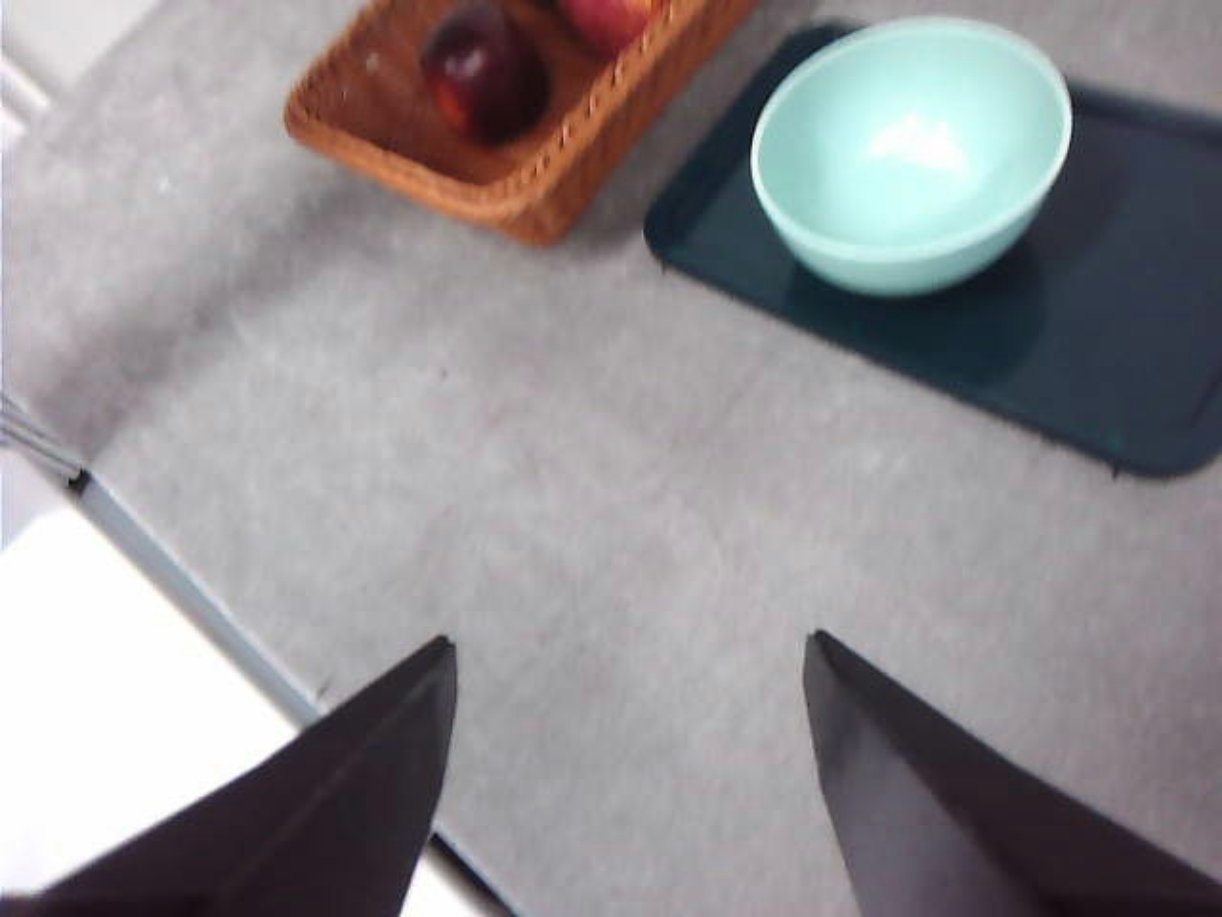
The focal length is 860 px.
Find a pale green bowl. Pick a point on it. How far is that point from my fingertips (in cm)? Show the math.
Where the fingertips would meet: at (632, 662), depth ≈ 12.3 cm
Pale green bowl: at (909, 151), depth ≈ 39.6 cm
Ahead = object depth - fingertip depth = 39.6 - 12.3 = 27.3 cm
Right of the fingertips ≈ 12.9 cm
Down from the fingertips ≈ -16.9 cm
Straight-line distance = sqrt(ahead^2 + right^2 + down^2) = sqrt(27.3^2 + 12.9^2 + (-16.9)^2) = 34.6 cm
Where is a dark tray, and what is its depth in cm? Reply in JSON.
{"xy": [1083, 339], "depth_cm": 34.1}
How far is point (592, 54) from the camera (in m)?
0.497
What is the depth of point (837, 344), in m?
0.377
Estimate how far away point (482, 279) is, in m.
0.459
